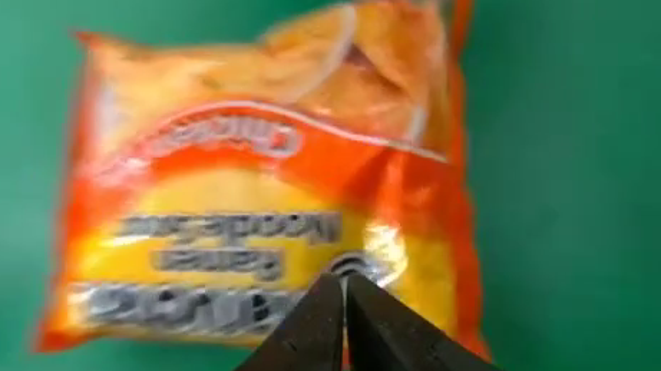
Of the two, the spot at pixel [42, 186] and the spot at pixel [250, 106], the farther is the spot at pixel [42, 186].
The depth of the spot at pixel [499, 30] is 15.4cm.
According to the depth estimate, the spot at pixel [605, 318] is 12.6cm from the camera.
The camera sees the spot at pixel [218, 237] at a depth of 12.4cm.
